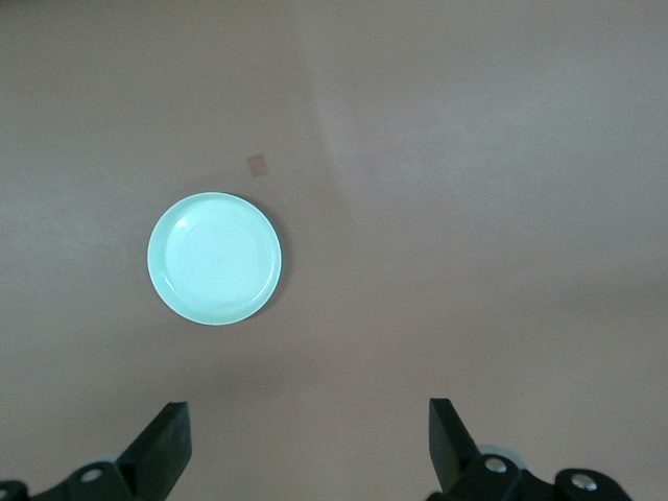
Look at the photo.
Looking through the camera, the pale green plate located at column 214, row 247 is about 57 cm away.
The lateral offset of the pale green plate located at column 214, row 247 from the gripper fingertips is 16 cm to the left.
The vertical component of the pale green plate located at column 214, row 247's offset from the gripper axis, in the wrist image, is 4 cm up.
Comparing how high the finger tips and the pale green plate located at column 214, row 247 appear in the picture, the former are lower.
